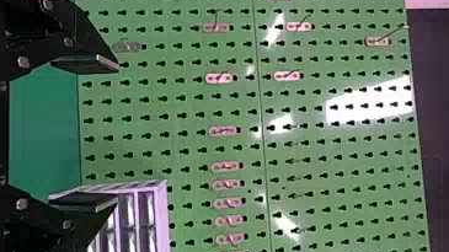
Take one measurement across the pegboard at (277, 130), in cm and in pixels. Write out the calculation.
Actual size ~ 98.7 cm
Edge pixels: (81, 130), (417, 130)
Apparent size = 417 - 81 = 336 px
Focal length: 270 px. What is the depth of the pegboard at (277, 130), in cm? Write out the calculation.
Distance from the camera = focal length * actual size / apparent size = 270 * 98.7 / 336 = 79.3 cm
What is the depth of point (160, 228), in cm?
60.0
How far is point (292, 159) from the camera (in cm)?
77.9
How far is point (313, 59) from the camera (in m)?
0.82
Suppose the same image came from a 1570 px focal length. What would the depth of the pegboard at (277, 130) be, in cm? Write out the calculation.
Distance from the camera = focal length * actual size / apparent size = 1570 * 98.7 / 336 = 461.2 cm
